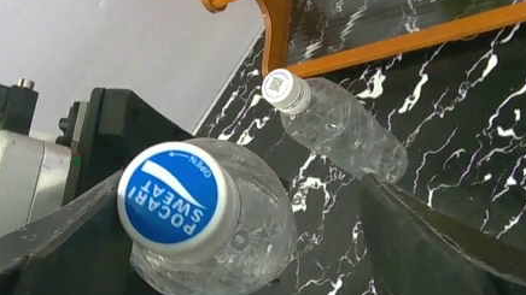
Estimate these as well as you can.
Input: Tapping the cap @ column 177, row 196 on its left edge sends it which way, toward the centre or away from the centre of the image?
Output: Toward the centre.
Input: Does the left half of the photo contain more or less of the cap @ column 177, row 196 than the right half?
Output: More.
